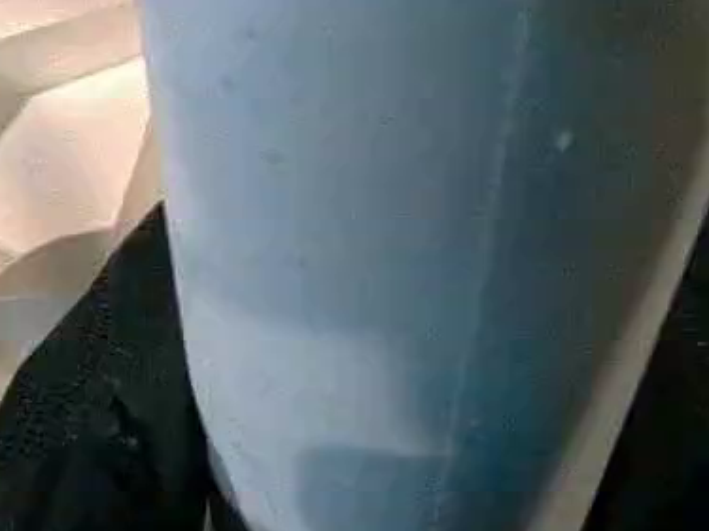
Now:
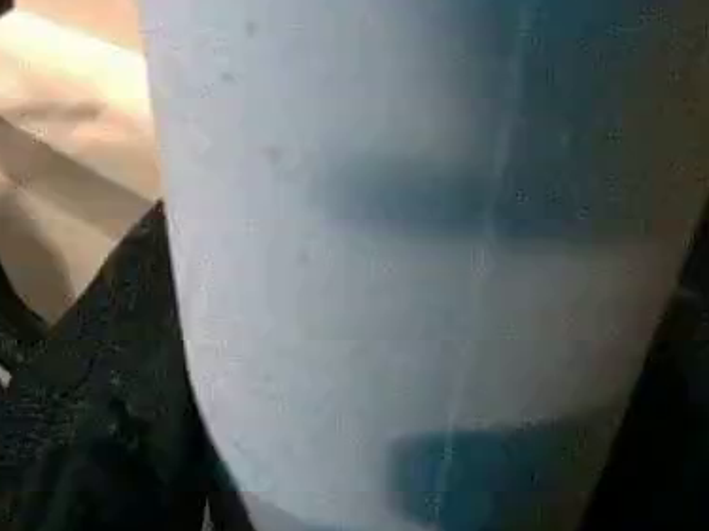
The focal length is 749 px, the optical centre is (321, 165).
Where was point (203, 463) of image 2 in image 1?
on the gripper
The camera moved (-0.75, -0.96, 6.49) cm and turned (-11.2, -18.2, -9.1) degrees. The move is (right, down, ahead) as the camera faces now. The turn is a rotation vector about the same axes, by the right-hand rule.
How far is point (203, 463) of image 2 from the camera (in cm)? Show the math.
In image 1: it moves with the camera, so can't triangulate
Estimated depth ≈ 7.5 cm
